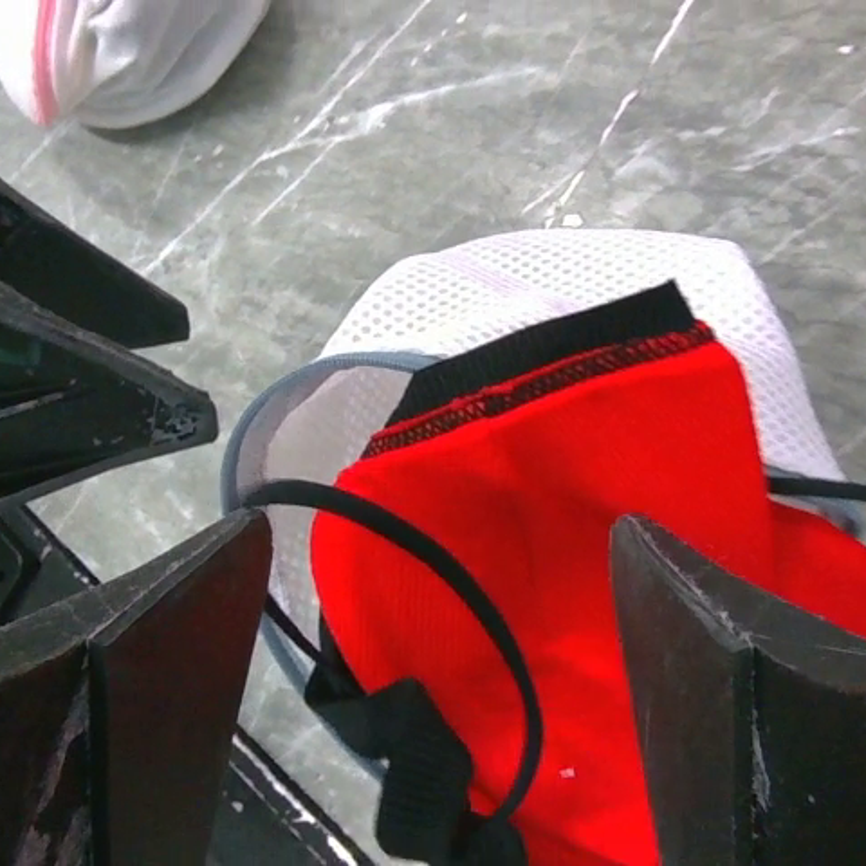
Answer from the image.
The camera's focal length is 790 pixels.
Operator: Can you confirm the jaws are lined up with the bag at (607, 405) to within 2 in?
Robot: yes
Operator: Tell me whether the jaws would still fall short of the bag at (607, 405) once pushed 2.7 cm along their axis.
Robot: yes
